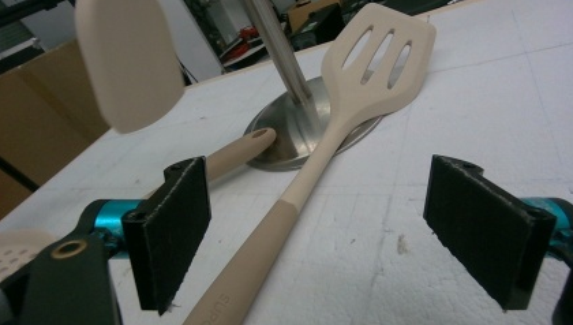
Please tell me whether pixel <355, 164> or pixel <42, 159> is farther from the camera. Pixel <42, 159>.
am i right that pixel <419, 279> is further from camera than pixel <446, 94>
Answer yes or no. No.
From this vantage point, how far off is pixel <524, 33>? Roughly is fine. 228 millimeters.
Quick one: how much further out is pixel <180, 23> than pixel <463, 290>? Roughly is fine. 2224 millimeters.
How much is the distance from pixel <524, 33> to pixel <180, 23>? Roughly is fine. 2555 millimeters.
